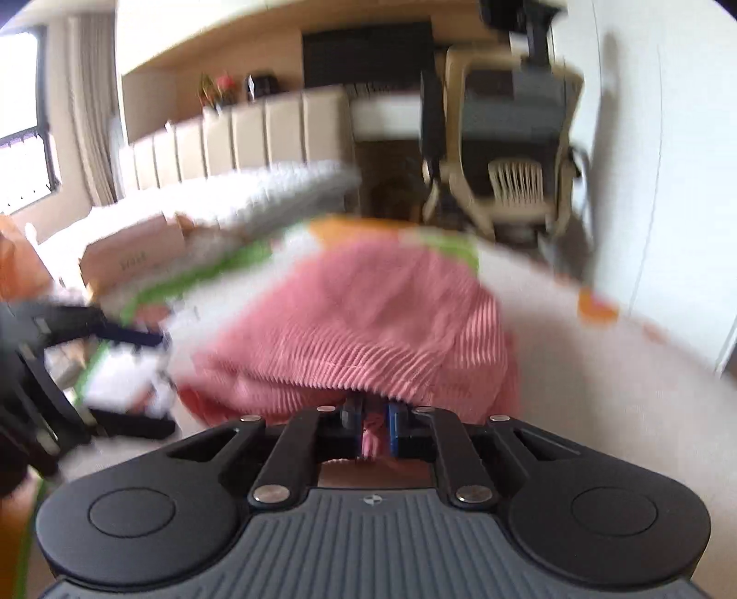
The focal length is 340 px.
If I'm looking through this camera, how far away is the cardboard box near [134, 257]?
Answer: 0.46 meters
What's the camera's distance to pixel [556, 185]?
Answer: 0.93 meters
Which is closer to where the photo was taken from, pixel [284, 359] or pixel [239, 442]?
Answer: pixel [239, 442]
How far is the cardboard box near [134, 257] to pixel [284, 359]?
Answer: 0.47 meters
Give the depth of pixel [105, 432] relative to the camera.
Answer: 0.11 meters
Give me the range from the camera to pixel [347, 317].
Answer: 0.19 meters
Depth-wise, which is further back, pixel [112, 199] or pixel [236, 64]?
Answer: pixel [112, 199]
